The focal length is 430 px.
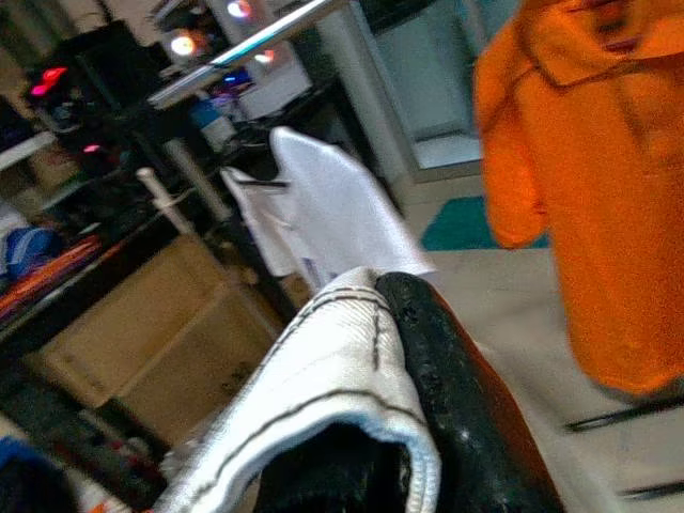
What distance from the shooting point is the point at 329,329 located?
0.217 feet

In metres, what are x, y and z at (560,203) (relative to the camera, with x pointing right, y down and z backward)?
(0.294, -0.064, -0.565)

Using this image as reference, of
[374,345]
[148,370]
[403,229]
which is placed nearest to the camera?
[374,345]

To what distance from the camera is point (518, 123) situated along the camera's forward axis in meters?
0.553

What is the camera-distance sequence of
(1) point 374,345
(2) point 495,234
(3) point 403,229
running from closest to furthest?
(1) point 374,345
(3) point 403,229
(2) point 495,234

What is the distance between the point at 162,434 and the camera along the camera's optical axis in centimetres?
102.6

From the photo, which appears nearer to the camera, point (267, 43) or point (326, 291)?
point (326, 291)

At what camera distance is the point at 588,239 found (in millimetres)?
565

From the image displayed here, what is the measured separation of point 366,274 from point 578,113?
19.59 inches

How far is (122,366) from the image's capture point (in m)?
0.979

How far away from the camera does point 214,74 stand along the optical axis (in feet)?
1.704

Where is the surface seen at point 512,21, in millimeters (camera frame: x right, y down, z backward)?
(202, -266, -493)

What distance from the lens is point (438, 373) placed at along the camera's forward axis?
6.3 cm

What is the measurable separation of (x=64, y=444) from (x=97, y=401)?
17.9cm

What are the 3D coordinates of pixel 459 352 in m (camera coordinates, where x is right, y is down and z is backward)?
(0.019, 0.015, -0.066)

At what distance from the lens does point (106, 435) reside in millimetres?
1028

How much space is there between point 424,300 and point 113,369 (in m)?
1.062

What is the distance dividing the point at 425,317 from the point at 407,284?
0.45 inches

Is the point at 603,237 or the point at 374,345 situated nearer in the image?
the point at 374,345

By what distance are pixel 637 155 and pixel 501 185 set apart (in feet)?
0.589

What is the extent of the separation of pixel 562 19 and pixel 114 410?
1126 millimetres

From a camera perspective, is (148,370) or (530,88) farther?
(148,370)

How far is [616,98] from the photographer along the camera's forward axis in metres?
0.445
